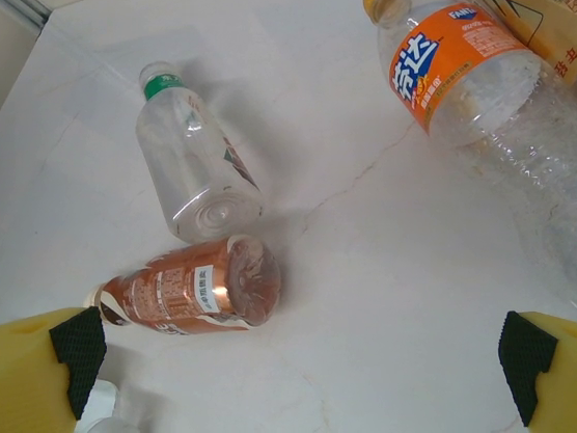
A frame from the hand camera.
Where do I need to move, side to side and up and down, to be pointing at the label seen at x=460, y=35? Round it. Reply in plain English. Needs 0.09 m to the right and 0.05 m up to point at the label seen at x=460, y=35.
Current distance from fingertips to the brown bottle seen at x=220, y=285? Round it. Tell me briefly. Looks like 0.14 m.
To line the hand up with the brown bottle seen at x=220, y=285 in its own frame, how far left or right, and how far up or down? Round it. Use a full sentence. It's 0.04 m to the left and 0.08 m down in the gripper's frame.
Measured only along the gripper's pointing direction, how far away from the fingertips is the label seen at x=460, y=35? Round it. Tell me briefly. Approx. 0.16 m.
